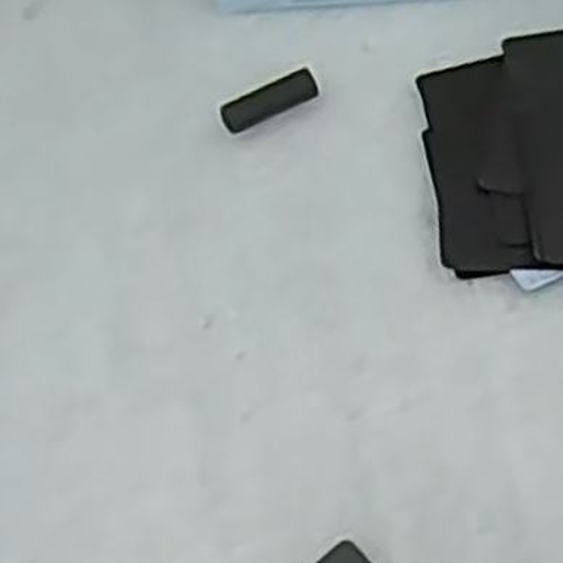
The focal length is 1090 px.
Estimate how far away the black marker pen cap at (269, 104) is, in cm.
34.2
